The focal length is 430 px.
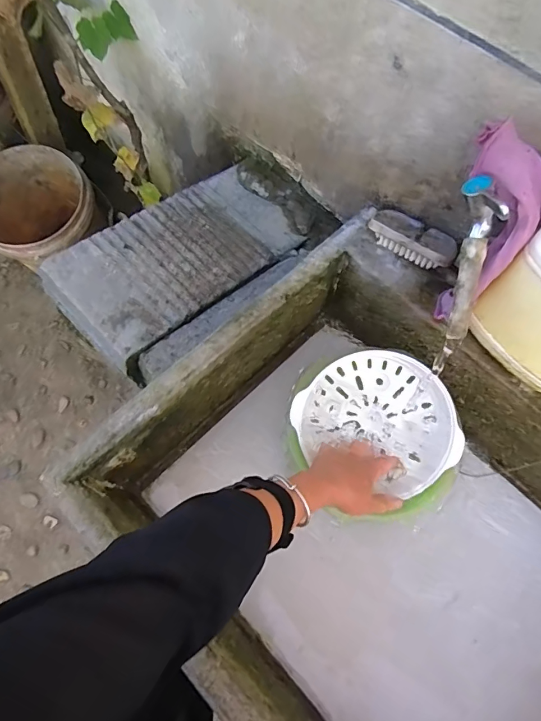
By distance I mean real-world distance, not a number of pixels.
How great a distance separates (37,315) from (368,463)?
1.28 meters

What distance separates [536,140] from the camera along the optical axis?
41.8 cm

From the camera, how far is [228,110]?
77.5 cm

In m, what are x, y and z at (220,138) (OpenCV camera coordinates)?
(-0.101, -0.452, 0.873)

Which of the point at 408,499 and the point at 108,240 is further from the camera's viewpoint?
the point at 108,240

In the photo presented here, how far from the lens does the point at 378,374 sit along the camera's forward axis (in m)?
0.63

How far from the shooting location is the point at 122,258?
0.68 metres

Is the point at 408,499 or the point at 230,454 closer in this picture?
the point at 408,499

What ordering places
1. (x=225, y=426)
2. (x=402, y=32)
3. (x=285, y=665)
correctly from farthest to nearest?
(x=225, y=426) → (x=285, y=665) → (x=402, y=32)

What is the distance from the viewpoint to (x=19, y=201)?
52.35 inches

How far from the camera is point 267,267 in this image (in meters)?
0.72

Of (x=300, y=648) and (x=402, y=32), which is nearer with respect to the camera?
(x=402, y=32)

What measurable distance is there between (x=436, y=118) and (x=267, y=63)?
11.15 inches

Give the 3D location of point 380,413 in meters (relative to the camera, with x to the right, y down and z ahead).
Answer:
(0.158, 0.077, 0.620)

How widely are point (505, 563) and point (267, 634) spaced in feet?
1.15

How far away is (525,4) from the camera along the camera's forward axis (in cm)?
34.8

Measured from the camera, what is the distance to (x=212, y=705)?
0.41m

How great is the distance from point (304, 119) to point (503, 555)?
27.72 inches

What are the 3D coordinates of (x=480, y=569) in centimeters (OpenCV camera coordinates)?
(29.7, 29.6, 60.9)

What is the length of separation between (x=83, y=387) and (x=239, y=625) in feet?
3.24

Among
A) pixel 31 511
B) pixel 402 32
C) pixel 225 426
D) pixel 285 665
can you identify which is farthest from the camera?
pixel 31 511

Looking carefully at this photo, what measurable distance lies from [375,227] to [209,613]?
48.4 centimetres

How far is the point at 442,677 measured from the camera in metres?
0.57
